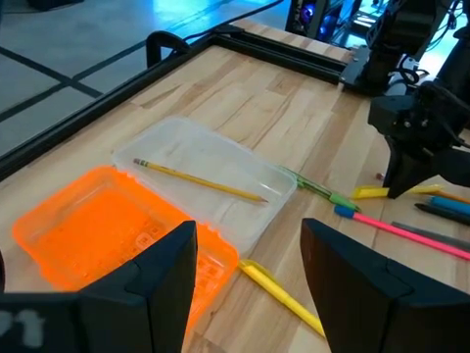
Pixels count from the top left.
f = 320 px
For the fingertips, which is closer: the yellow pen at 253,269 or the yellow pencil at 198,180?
yellow pen
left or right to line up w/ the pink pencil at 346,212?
right
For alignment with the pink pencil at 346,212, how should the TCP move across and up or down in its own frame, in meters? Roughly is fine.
0.15 to the right, 0.13 down
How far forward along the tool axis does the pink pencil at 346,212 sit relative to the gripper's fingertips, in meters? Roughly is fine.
0.28
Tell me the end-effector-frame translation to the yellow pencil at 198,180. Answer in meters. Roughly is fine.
0.05 to the left, 0.09 down, 0.31 forward
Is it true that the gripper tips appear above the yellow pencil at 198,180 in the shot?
no
